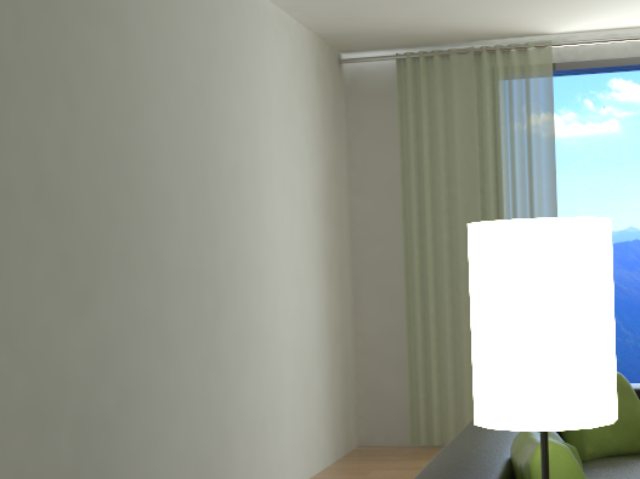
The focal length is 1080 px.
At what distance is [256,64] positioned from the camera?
5.61m

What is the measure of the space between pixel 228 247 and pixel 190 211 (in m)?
0.46

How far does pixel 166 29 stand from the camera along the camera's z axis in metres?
4.56

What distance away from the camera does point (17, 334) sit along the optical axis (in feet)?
11.1

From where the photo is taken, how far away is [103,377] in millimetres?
3874

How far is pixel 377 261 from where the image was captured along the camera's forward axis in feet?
23.7

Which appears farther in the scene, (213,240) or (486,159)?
(486,159)

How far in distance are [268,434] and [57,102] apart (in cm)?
241

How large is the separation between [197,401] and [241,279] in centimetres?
78

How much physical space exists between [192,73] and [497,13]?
2204 millimetres

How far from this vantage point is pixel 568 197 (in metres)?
12.8

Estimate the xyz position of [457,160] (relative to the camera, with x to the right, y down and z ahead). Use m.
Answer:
(0.89, -0.51, 6.93)

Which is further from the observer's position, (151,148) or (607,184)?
(607,184)

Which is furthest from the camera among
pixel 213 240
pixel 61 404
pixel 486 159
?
pixel 486 159

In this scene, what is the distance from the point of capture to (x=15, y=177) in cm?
341

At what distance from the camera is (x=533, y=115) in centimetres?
680

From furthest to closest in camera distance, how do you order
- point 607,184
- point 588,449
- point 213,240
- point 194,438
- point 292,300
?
point 607,184
point 292,300
point 213,240
point 194,438
point 588,449

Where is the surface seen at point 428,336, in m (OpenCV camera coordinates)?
(0.71, 0.64, 7.01)

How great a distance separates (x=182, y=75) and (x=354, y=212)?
108 inches

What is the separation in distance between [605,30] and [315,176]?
6.73 feet

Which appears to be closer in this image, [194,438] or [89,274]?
[89,274]

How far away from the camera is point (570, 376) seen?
1.96 metres

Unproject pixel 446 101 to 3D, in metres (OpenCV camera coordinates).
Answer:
(0.82, -0.90, 7.00)
